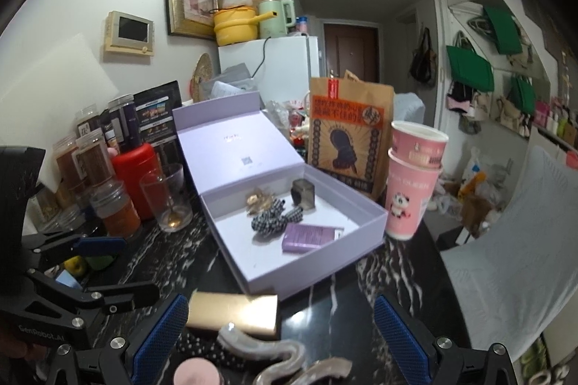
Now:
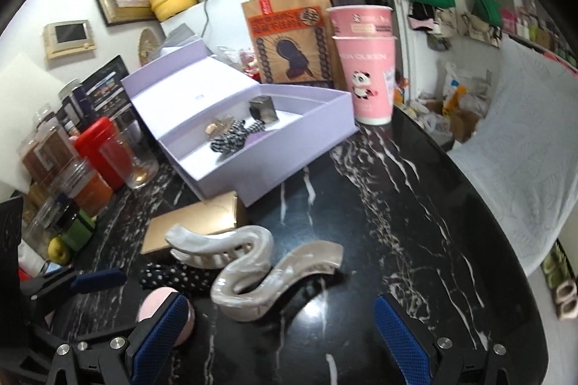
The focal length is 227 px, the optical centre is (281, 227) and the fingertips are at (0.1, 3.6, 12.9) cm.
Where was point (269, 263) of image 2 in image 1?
[299, 369]
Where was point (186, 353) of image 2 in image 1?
out of view
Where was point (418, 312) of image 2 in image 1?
out of view
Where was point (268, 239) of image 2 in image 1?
[303, 353]
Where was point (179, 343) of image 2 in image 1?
out of view
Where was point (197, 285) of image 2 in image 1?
[232, 365]
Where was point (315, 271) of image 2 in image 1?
[328, 376]
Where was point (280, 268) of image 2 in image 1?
[307, 374]
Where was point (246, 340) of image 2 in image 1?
out of view
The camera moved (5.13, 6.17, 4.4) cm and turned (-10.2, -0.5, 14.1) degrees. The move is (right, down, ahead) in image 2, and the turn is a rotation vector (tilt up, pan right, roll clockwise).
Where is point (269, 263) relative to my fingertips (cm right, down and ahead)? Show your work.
Same point in image 1: (299, 369)
Lens distortion: too large to triangulate
Depth ≈ 14.6 cm
Right of the camera = (x - centre x) · depth / focal length = (269 - 281) · 14.6 / 227 = -0.8 cm
Down from the camera = (y - centre y) · depth / focal length = (263 - 227) · 14.6 / 227 = 2.3 cm
From the fingertips = (right, down, depth) - fingertips = (-0.8, 2.3, 14.6) - (0.1, 3.6, 12.9) = (-0.9, -1.3, 1.7) cm
Would closing now pinch that exact spot? no
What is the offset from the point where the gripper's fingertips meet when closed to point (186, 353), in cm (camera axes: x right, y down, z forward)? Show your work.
Same point in image 1: out of view, so can't triangulate
Depth ≈ 14.9 cm
Right of the camera ≈ -7.6 cm
Down from the camera ≈ 10.1 cm
From the fingertips = (right, down, depth) - fingertips = (-7.6, 10.1, 14.9) - (0.1, 3.6, 12.9) = (-7.7, 6.5, 2.0) cm
Would closing now pinch that exact spot? no
